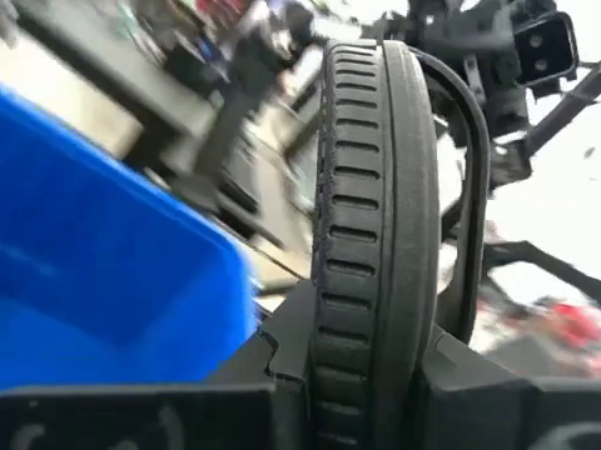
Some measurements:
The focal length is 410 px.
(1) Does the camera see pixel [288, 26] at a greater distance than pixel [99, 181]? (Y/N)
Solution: Y
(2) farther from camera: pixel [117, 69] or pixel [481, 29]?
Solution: pixel [117, 69]
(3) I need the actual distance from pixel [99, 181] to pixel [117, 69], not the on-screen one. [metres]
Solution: 0.521 metres
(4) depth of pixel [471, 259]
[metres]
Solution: 0.123 metres
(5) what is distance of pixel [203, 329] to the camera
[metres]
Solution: 0.413 metres
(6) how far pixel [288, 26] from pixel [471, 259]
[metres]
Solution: 0.526 metres
